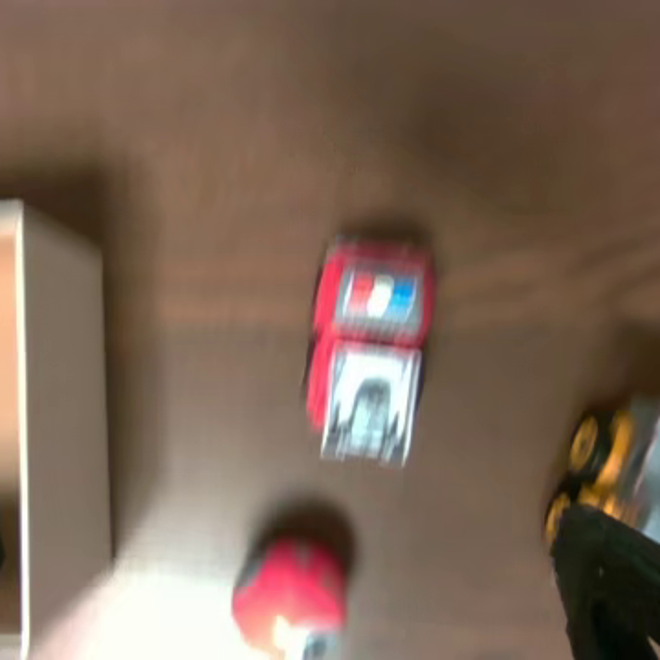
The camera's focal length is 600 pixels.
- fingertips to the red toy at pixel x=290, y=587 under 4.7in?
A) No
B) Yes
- A
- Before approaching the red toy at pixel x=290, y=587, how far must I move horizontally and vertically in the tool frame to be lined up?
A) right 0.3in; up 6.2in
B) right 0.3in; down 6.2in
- B
